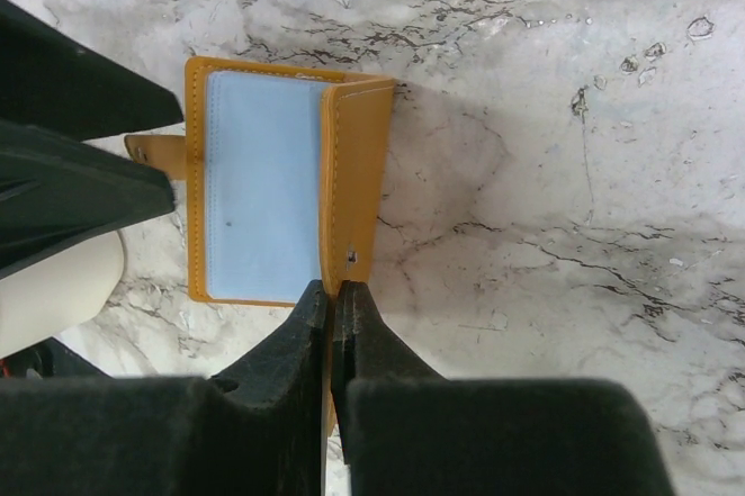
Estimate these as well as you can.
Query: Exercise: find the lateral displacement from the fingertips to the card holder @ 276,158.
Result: 2.1 cm left.
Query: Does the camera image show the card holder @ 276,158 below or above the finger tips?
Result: The card holder @ 276,158 appears above the finger tips in the camera image.
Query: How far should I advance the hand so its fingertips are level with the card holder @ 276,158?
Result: About 4.0 cm, forward only.
